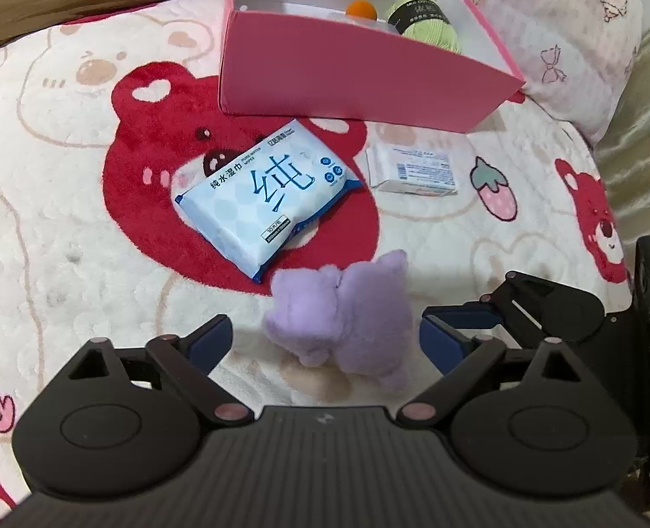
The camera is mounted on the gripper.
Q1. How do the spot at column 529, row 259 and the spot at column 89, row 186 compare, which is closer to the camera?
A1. the spot at column 89, row 186

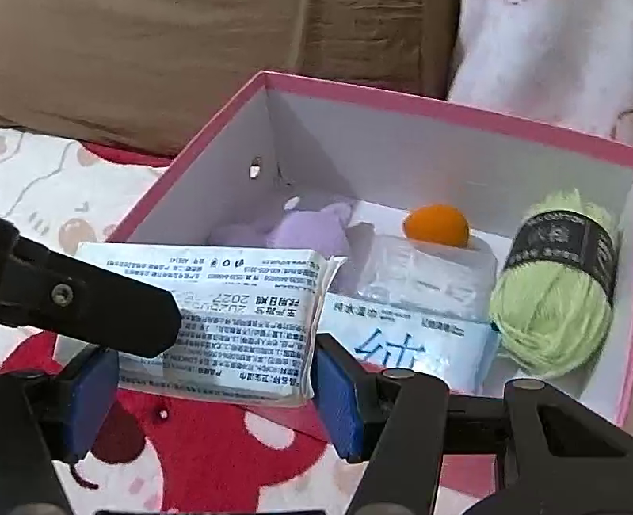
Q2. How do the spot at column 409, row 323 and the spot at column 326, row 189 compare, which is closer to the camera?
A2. the spot at column 409, row 323

